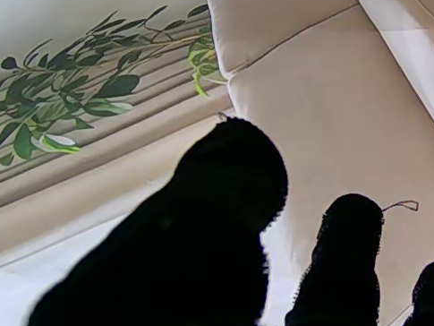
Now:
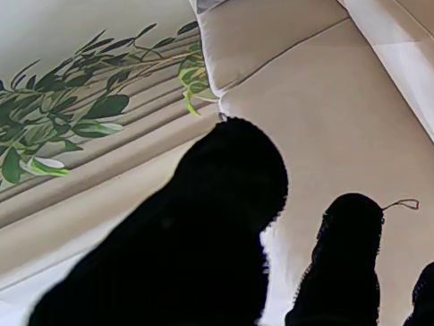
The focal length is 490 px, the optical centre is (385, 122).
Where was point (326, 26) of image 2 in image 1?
[335, 12]
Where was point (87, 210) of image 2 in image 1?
[98, 186]
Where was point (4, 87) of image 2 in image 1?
[16, 64]
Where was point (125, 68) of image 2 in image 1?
[136, 49]
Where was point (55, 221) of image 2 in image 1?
[64, 198]
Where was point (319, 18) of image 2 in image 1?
[329, 3]
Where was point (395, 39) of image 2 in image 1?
[404, 26]
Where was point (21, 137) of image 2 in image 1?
[33, 114]
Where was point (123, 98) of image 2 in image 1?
[134, 78]
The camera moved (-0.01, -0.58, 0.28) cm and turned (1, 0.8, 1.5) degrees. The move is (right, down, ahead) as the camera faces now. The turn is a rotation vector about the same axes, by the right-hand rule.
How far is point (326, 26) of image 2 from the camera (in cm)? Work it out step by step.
Same point in image 1: (335, 12)
Lens distortion: small
With the camera's turn undone = (335, 12) rotated by (-1, -0.8, -1.5) degrees = (326, 22)
Parallax in y = 22 - 26 = -4 px, too small to triangulate
Depth: about 67.2 cm
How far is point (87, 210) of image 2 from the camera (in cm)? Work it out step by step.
Same point in image 1: (98, 186)
Lens distortion: small
With the camera's turn undone = (98, 186) rotated by (-1, -0.8, -1.5) degrees = (90, 203)
Parallax in y = 203 - 210 = -7 px, too small to triangulate
Depth: about 57.0 cm
